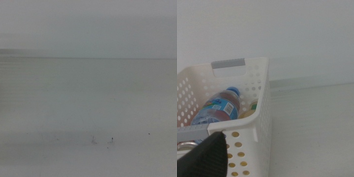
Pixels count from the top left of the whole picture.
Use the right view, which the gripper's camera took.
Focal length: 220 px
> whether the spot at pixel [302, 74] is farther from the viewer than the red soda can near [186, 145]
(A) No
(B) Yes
B
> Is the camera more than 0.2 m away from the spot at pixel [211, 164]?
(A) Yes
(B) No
B
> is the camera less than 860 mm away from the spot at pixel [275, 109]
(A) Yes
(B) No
A
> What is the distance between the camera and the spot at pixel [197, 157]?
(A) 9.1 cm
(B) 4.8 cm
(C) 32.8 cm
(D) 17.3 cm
A
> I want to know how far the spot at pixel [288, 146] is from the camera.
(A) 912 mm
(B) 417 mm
B
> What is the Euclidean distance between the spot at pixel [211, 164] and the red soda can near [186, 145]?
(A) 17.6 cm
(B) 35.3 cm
A
